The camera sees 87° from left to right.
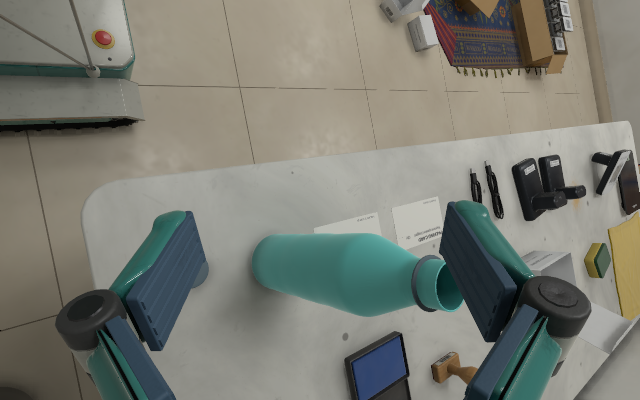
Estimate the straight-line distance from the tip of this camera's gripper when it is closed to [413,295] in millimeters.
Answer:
126

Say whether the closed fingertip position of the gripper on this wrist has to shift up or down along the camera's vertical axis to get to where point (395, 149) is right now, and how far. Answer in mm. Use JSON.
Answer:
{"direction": "up", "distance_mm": 100}

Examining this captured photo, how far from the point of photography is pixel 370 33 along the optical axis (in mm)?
1630

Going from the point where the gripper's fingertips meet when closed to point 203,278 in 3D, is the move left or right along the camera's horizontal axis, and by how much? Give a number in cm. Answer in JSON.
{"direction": "left", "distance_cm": 13.2}

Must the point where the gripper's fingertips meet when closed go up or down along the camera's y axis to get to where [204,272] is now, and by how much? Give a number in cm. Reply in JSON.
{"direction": "down", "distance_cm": 7.0}

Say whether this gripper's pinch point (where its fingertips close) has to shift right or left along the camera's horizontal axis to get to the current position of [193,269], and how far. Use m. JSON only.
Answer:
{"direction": "left", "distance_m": 0.048}

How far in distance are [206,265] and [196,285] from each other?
0.078 ft

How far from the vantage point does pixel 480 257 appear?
4.08 inches

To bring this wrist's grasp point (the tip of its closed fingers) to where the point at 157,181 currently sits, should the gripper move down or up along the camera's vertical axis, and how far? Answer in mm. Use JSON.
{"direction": "up", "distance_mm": 33}

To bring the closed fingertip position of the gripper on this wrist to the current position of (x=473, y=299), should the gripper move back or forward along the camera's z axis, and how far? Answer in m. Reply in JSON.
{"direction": "back", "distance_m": 0.026}

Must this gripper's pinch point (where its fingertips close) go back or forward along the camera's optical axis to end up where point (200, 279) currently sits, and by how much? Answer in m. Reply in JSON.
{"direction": "forward", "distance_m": 0.246}

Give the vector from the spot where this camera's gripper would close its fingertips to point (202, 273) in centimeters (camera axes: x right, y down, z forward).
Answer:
(-13.3, 7.1, 24.7)

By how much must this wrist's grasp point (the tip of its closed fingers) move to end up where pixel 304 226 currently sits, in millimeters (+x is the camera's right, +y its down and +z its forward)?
(-22, 25, 344)

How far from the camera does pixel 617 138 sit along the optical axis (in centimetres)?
123.3

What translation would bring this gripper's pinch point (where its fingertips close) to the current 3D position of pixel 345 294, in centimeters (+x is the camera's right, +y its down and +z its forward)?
(2.0, 6.4, 13.7)

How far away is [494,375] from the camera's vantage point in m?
0.07

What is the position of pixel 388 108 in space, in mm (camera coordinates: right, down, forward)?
(333, -445, 1653)

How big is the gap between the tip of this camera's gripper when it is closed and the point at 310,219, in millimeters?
351
